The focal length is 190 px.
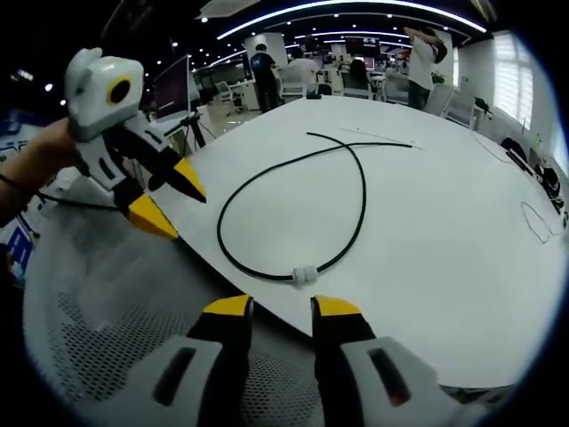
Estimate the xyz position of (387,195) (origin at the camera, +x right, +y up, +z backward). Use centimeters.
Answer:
(20.0, 3.9, -32.3)

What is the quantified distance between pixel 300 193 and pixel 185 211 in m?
0.263

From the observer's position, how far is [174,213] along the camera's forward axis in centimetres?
39.5

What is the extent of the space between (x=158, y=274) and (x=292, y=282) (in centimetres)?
24.0

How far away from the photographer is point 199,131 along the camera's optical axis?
760mm

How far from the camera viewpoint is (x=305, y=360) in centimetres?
15.7

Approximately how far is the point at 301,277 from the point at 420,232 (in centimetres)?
21.1

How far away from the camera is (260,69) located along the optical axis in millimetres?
2870

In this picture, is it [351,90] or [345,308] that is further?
[351,90]

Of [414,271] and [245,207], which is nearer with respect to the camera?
[414,271]

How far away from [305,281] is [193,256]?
201 millimetres

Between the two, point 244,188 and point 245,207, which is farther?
point 244,188

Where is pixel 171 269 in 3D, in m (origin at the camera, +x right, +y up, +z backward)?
(-0.200, -0.097, -0.279)

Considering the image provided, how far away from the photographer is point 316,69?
239.4 centimetres

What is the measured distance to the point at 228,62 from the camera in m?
4.477

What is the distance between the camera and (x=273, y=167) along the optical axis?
44.7 centimetres

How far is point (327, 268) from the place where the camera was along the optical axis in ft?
0.803
